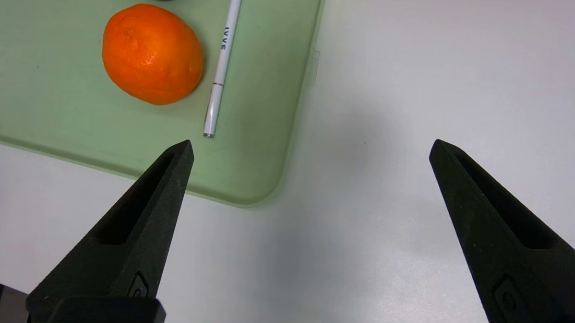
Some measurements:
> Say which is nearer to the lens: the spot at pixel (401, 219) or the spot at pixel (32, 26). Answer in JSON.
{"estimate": "spot at pixel (401, 219)"}
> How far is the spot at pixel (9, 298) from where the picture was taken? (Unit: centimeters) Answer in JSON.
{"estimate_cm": 43.0}
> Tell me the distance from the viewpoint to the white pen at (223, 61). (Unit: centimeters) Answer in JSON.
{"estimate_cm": 27.1}
